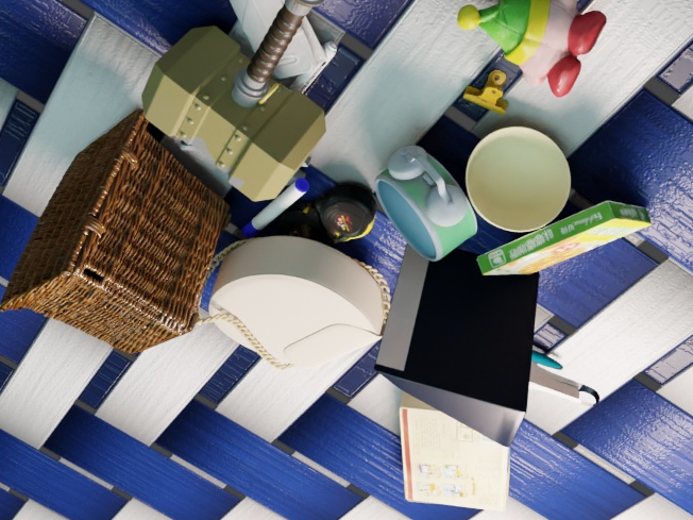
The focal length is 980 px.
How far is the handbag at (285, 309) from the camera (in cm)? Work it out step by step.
Edges: (208, 300), (389, 300)
Real span ≈ 23.5 cm
Apparent span = 389 - 208 = 181 px
Depth = focal length * real span / apparent span = 980 * 23.5 / 181 = 127.2 cm
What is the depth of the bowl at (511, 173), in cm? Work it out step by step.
Edges: (517, 126), (517, 233)
Real span ≈ 12.2 cm
Apparent span = 233 - 126 = 107 px
Depth = focal length * real span / apparent span = 980 * 12.2 / 107 = 111.7 cm
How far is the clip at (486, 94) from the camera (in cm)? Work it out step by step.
Edges: (462, 94), (503, 94)
Real span ≈ 4.5 cm
Apparent span = 503 - 462 = 41 px
Depth = focal length * real span / apparent span = 980 * 4.5 / 41 = 107.6 cm
